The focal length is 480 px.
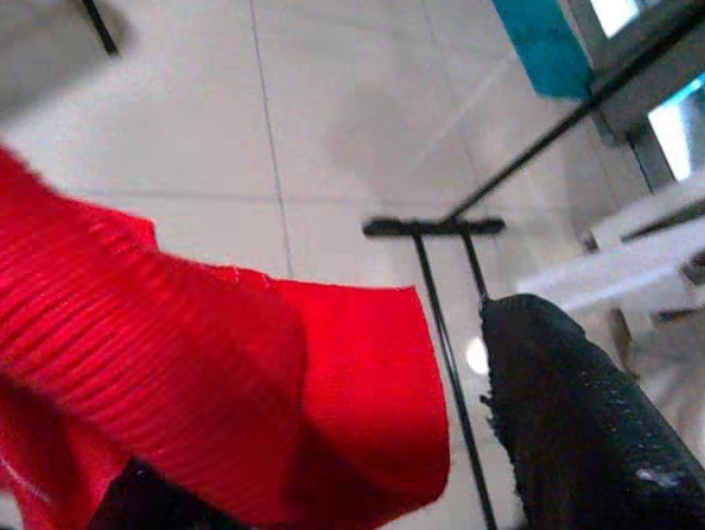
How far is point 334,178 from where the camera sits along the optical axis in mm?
1031

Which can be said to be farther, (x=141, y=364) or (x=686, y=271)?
(x=686, y=271)

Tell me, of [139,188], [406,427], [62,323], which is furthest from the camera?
[139,188]

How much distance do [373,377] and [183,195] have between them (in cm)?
87.7

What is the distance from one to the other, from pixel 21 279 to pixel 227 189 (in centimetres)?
91.2

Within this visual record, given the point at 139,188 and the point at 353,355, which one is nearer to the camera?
the point at 353,355

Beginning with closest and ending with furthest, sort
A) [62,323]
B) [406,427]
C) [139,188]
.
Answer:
[62,323]
[406,427]
[139,188]

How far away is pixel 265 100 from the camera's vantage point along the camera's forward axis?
40.95 inches

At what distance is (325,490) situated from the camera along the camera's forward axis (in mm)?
83

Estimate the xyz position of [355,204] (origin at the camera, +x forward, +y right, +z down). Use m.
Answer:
(1.026, 0.007, -0.128)

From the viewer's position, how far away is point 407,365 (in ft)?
0.305

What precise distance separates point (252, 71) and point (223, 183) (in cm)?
29.7

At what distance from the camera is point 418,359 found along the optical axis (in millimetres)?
95

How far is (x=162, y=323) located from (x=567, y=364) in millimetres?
57

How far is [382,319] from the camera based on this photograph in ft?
0.328

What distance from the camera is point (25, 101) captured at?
0.866 metres

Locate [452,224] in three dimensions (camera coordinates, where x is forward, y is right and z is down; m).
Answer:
(1.085, 0.228, -0.092)

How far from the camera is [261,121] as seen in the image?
101.5 cm

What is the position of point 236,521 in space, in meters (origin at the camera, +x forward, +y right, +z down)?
(0.064, -0.016, 0.035)

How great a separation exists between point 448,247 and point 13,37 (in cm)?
95.4

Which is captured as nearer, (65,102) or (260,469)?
(260,469)

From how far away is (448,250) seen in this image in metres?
1.084
